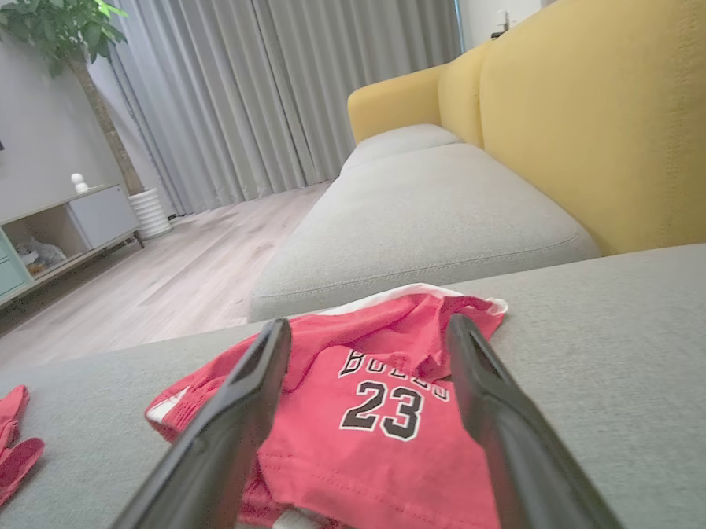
Q: depth of the garment located at (380, 409)
a) 8.5 cm
b) 18.3 cm
A: b
Q: dist the potted plant located at (65, 32) to the spot at (83, 67)?
a) 15.7 cm
b) 24.3 cm
A: b
Q: How far into the scene is the spot at (139, 112), counting from the camera?
a) 363.6 cm
b) 182.5 cm
A: a
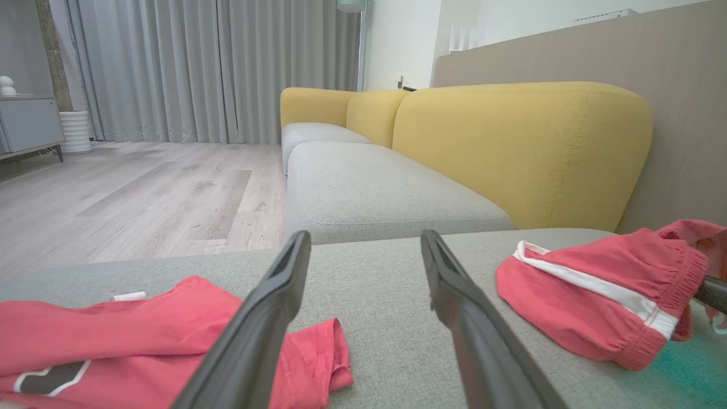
Q: depth of the yellow backrest located at (510, 153)
a) 54.2 cm
b) 36.6 cm
c) 80.4 cm
A: c
Q: dist the spot at (159, 363) to the yellow backrest located at (510, 153)?
a) 21.7 cm
b) 89.0 cm
c) 44.0 cm
A: b
Q: How far into the scene is the spot at (235, 29), counting from the camera?
a) 289.4 cm
b) 593.8 cm
c) 414.6 cm
A: a
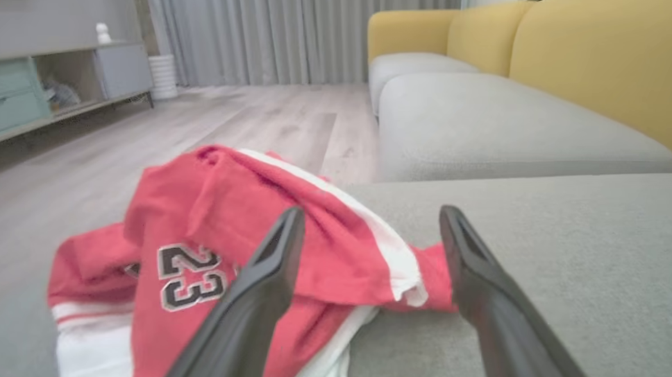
Q: depth of the garment located at (203, 202)
a) 97.6 cm
b) 214.0 cm
c) 44.5 cm
d) 20.3 cm
A: d
Q: dist the garment located at (203, 202) to the spot at (414, 3)?
a) 362.9 cm
b) 55.3 cm
c) 103.5 cm
d) 193.8 cm
A: a
Q: How far into the scene is the spot at (319, 233), counting from the camera?
a) 22.6 cm
b) 12.8 cm
A: a
